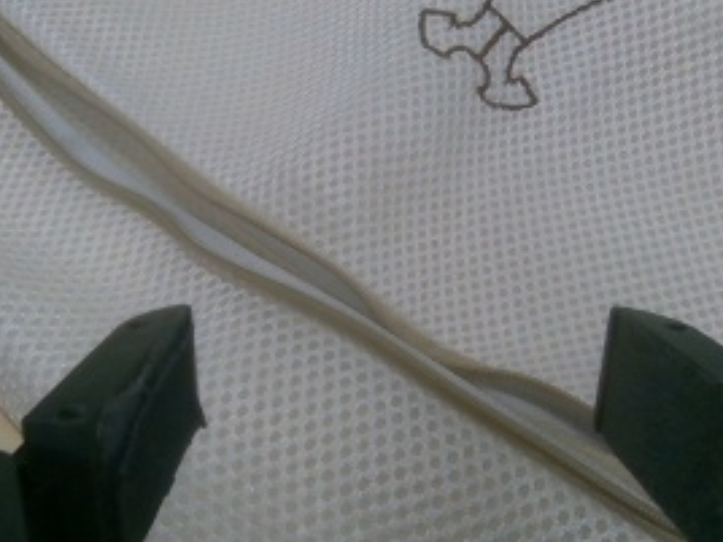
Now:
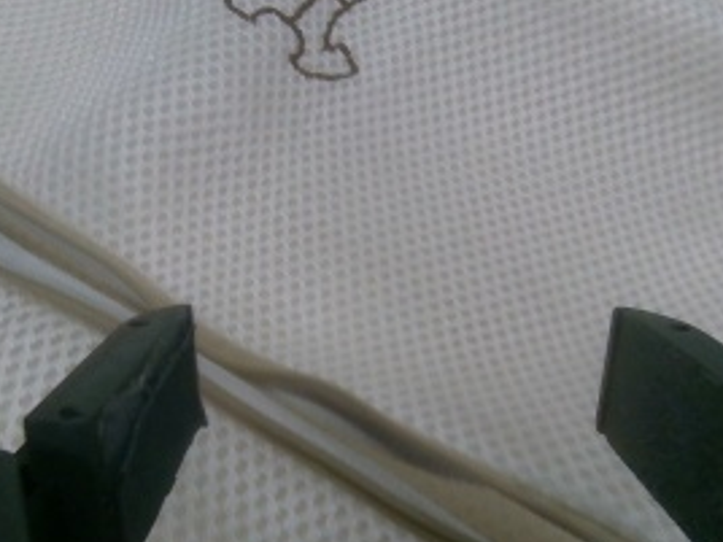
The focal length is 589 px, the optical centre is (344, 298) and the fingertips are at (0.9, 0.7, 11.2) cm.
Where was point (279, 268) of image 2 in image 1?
[474, 279]
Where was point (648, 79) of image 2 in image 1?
out of view
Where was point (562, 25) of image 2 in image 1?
out of view
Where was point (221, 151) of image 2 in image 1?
[421, 173]
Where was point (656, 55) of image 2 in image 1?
out of view
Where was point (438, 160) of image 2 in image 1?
[612, 184]
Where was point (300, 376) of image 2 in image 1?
[508, 374]
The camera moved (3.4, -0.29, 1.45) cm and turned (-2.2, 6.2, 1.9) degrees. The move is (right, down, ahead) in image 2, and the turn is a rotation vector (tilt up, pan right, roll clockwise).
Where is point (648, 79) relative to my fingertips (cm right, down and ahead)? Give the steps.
In image 1: out of view, so can't triangulate
Depth by eye ≈ 19.7 cm
Right of the camera ≈ 10.3 cm
Down from the camera ≈ -7.4 cm
Offset = (right, down, depth) - fingertips = (10.3, -7.4, 19.7) - (0.9, 0.7, 11.2) = (9.4, -8.1, 8.5) cm
Would the fingertips close on that exact spot? no
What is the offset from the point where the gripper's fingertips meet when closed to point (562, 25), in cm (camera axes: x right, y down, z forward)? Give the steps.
In image 1: out of view, so can't triangulate
Depth by eye ≈ 19.8 cm
Right of the camera = (x - centre x) * depth / focal length = (562 - 344) * 19.8 / 589 = 7.3 cm
Down from the camera = (y - centre y) * depth / focal length = (25 - 298) * 19.8 / 589 = -9.2 cm
Offset = (right, down, depth) - fingertips = (7.3, -9.2, 19.8) - (0.9, 0.7, 11.2) = (6.4, -9.9, 8.6) cm
Would the fingertips close on that exact spot? no
